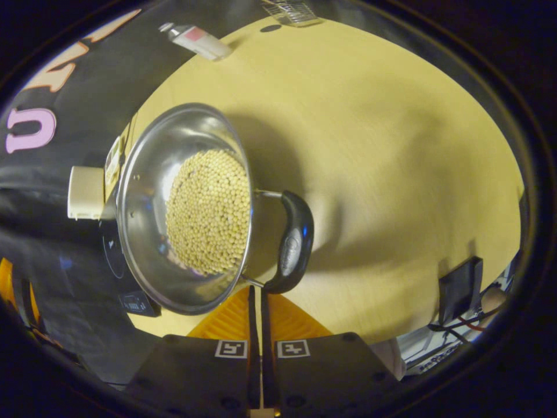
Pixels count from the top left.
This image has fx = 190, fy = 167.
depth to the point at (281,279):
0.103 metres
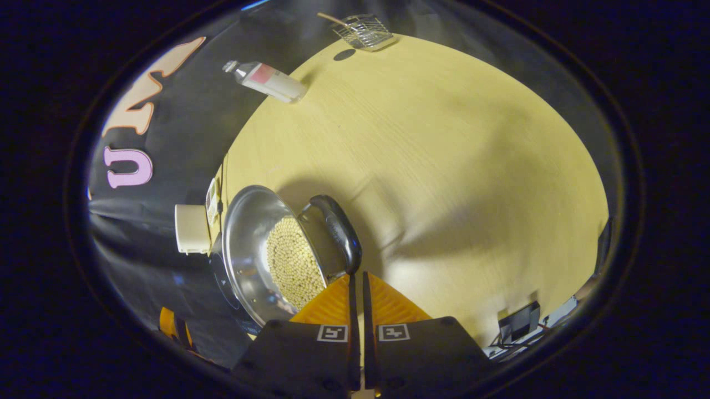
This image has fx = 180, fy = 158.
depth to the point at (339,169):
0.233 metres
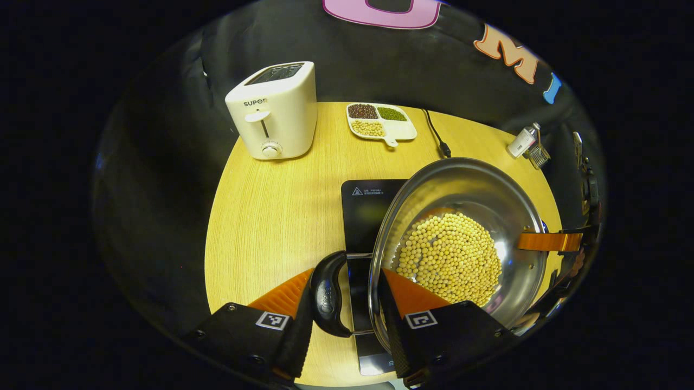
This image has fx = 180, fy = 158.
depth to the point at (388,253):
0.172 metres
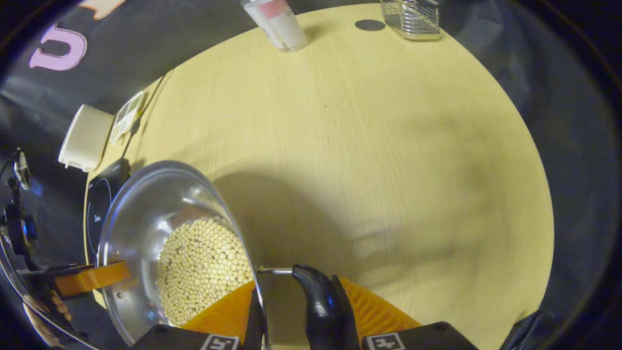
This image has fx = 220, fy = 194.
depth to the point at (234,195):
0.256 metres
